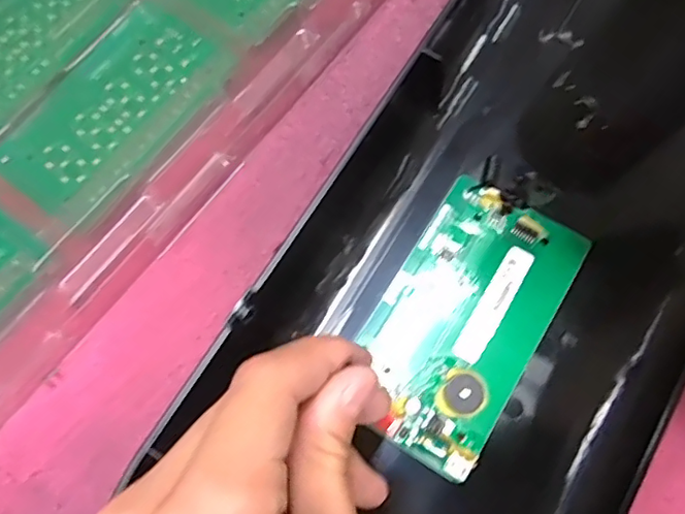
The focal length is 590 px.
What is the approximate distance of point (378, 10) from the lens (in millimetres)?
289

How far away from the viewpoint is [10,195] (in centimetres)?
25.9

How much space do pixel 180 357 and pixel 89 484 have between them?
57 millimetres

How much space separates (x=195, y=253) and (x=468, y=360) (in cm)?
12.3

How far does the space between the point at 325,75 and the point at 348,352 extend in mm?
154

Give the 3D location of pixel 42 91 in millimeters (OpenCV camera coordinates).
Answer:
(-136, -75, 276)

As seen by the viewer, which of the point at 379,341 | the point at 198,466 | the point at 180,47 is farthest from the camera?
the point at 180,47

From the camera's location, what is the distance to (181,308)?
24.9 cm

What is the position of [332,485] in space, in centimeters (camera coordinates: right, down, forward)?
(-0.2, 6.0, 15.6)

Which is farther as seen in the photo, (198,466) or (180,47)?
(180,47)

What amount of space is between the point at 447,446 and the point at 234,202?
0.134 m

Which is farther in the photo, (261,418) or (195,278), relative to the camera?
(195,278)

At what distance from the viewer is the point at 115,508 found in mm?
134

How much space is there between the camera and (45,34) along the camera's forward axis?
0.288 m

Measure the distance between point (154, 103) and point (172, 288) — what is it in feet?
0.276

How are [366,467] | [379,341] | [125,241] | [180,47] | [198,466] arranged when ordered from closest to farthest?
[198,466], [366,467], [379,341], [125,241], [180,47]

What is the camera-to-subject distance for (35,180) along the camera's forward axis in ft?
0.856

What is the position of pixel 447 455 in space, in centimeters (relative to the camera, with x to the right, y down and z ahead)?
(3.7, 7.0, 20.7)

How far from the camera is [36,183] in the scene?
10.26 inches

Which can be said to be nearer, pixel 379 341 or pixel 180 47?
pixel 379 341

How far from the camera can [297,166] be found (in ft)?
0.866

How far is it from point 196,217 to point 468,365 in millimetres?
131

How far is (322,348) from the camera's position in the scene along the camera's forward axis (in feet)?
0.550
